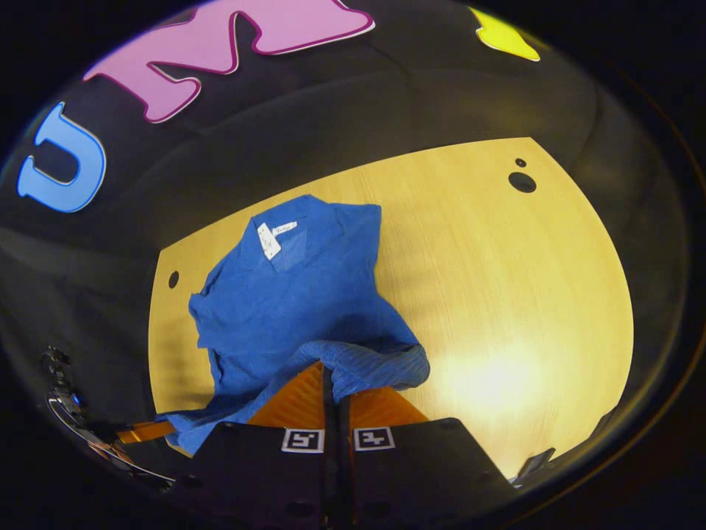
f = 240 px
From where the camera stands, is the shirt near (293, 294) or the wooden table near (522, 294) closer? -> The wooden table
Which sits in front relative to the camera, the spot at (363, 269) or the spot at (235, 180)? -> The spot at (363, 269)
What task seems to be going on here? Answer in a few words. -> Folding a blue shirt
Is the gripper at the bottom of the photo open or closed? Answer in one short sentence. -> The gripper looks closed.
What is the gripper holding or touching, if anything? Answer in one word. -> Shirt
